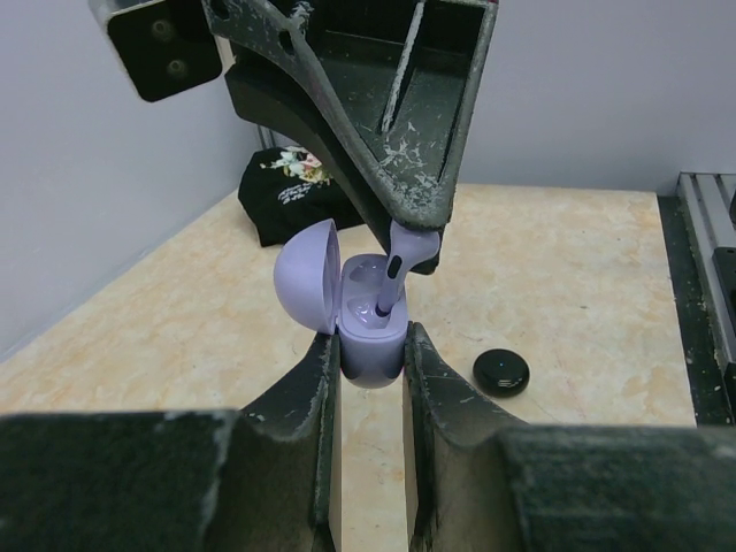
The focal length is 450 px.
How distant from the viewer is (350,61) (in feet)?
0.486

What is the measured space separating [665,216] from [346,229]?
17.11 inches

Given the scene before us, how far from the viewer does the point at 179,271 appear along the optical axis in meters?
0.638

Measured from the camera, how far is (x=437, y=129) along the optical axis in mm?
132

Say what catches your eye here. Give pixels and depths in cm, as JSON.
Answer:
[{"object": "open lavender charging case", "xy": [370, 339], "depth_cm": 12.2}]

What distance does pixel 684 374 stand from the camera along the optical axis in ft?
1.258

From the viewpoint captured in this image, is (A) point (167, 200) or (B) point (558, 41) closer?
(B) point (558, 41)

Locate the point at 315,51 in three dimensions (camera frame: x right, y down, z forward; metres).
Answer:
(-0.019, -0.075, 0.148)

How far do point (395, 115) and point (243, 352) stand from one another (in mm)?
399

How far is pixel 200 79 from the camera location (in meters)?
0.208

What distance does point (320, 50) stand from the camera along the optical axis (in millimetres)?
150

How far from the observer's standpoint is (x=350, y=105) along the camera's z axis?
138mm

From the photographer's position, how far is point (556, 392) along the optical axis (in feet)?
1.270

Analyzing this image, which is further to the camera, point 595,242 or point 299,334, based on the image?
point 595,242

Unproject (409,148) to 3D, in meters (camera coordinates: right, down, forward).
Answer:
(0.010, -0.037, 0.129)

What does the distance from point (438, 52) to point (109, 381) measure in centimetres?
48.1

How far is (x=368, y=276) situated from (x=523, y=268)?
0.430 meters
